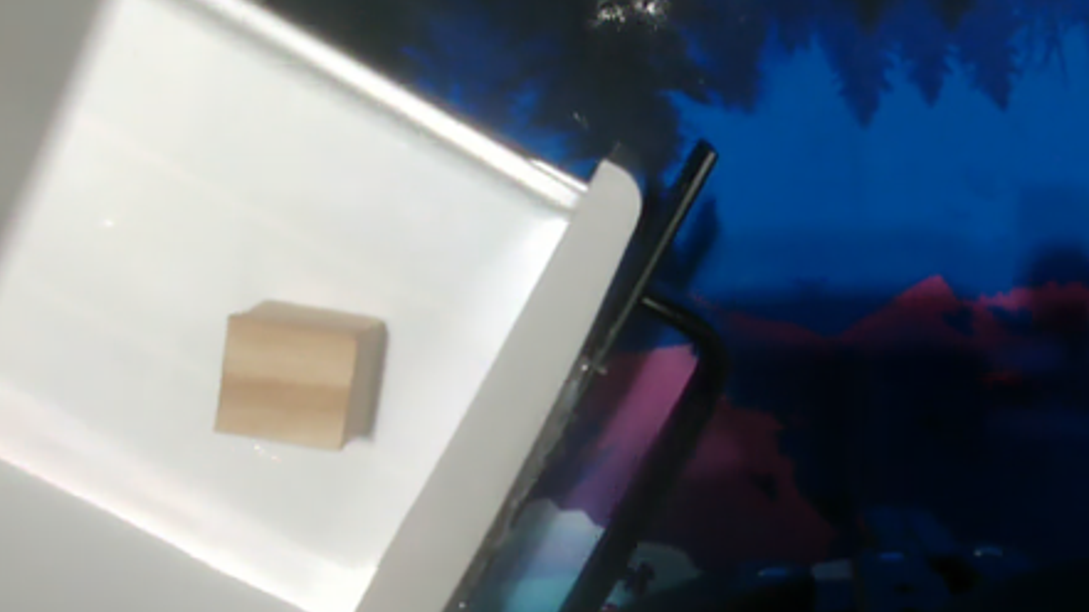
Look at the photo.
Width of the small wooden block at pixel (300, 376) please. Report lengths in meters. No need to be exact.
roughly 0.04 meters

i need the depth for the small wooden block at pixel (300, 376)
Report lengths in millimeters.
roughly 272 millimeters

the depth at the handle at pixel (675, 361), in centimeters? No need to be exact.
roughly 41 centimeters

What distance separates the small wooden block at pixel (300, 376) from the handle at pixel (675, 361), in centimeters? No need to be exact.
roughly 16 centimeters

